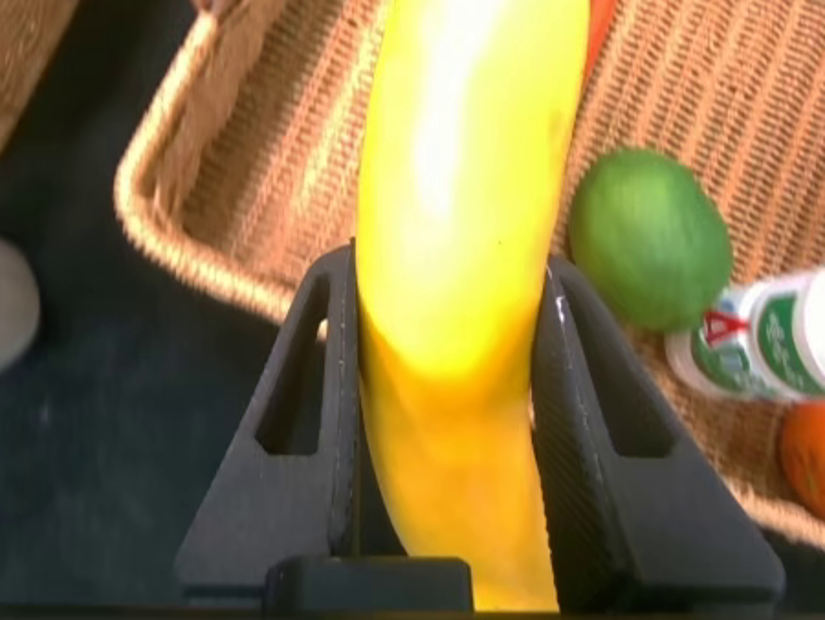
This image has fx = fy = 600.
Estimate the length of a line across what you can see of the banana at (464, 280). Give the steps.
Physical size ~ 3.1 cm
Endpoints: (358, 275), (543, 285)
Size in pixels = sqrt((543 - 358)**2 + (285 - 275)**2) = 185 px
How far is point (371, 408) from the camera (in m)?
0.11
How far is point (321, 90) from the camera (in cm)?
28.6
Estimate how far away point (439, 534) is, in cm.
11.2
